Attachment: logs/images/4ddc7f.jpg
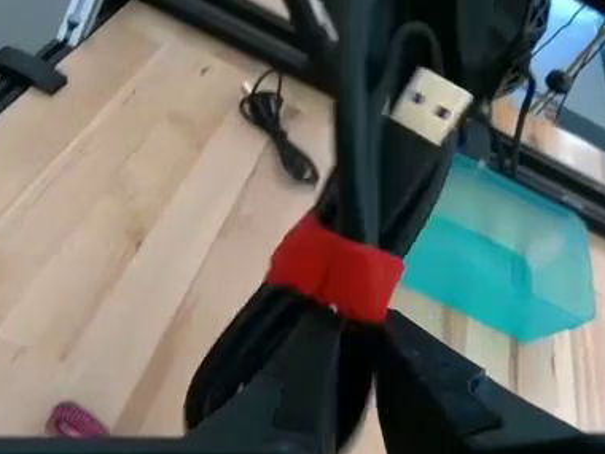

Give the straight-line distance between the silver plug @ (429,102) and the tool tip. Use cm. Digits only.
4.8
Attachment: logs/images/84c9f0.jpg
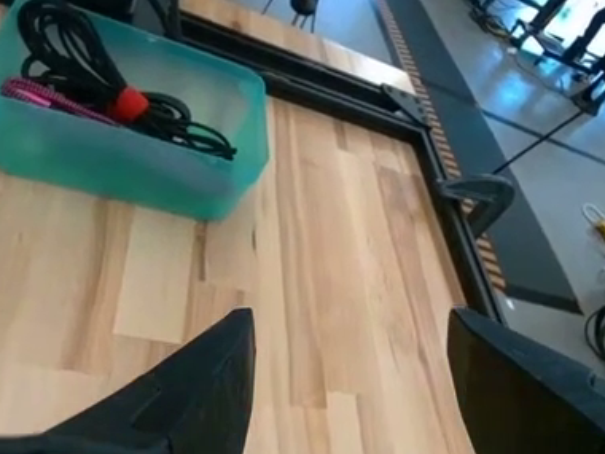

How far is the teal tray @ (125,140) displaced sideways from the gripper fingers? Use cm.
12.9 to the left
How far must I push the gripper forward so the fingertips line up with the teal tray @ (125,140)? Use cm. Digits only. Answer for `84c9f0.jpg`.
23.1
